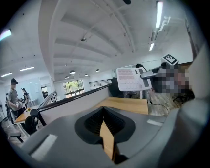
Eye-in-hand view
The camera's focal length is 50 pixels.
The camera sees the surface at column 141, row 69 at a depth of 0.22 metres.
In this image, the depth of the calculator seen at column 131, row 78 is roughly 0.20 metres.
The real-world distance between the calculator seen at column 131, row 78 and the surface at column 141, row 69 is approximately 0.10 metres.
From the lens, the surface at column 137, row 87 is about 0.18 metres away.
The z-distance from the camera to the surface at column 81, row 58 is 4.11 metres.
